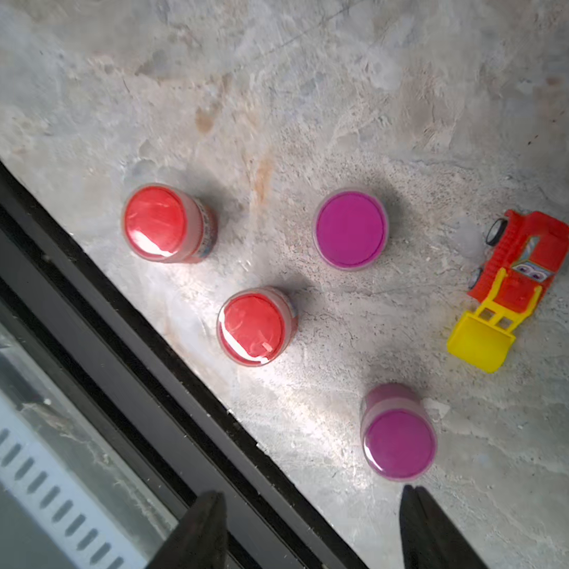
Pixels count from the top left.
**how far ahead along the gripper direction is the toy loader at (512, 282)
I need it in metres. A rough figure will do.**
0.08 metres

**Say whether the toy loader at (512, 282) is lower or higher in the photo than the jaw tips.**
higher

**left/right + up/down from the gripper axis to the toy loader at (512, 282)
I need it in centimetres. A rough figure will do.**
right: 9 centimetres; up: 3 centimetres

